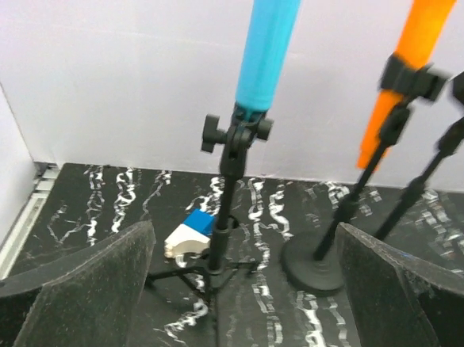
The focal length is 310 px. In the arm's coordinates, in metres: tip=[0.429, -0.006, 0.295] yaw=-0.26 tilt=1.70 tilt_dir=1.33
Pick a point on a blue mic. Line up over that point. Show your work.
Blue mic: pixel (269, 51)
Going straight down, the gripper lands: below the picture
Error right in the picture: about 0.011 m
Error up in the picture: about 0.142 m
Picture right, in the arm's axes = (cos(yaw), sin(yaw)) = (cos(-0.26), sin(-0.26)) = (0.966, -0.257)
Picture up, in the arm's axes = (-sin(yaw), cos(yaw)) = (0.257, 0.966)
Move = error right * picture right + error up * picture up = 0.011 * (0.966, -0.257) + 0.142 * (0.257, 0.966) = (0.047, 0.134) m
New position = tip + move = (0.429, -0.006) + (0.047, 0.134) = (0.476, 0.128) m
Length of the move = sqrt(0.047^2 + 0.134^2) = 0.142 m
Lined up to begin with (within 0.02 m)? 0.142 >= 0.02, so no
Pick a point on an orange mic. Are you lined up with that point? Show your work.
Orange mic: pixel (412, 64)
Going straight down, the gripper lands: below the picture
Error right in the picture: about 0.160 m
Error up in the picture: about 0.207 m
Picture right, in the arm's axes = (cos(yaw), sin(yaw)) = (cos(-0.26), sin(-0.26)) = (0.966, -0.257)
Picture up, in the arm's axes = (-sin(yaw), cos(yaw)) = (0.257, 0.966)
Move = error right * picture right + error up * picture up = 0.160 * (0.966, -0.257) + 0.207 * (0.257, 0.966) = (0.208, 0.159) m
New position = tip + move = (0.429, -0.006) + (0.208, 0.159) = (0.637, 0.153) m
Length of the move = sqrt(0.208^2 + 0.159^2) = 0.262 m
Lined up (within 0.02 m)? 0.262 >= 0.02, so no
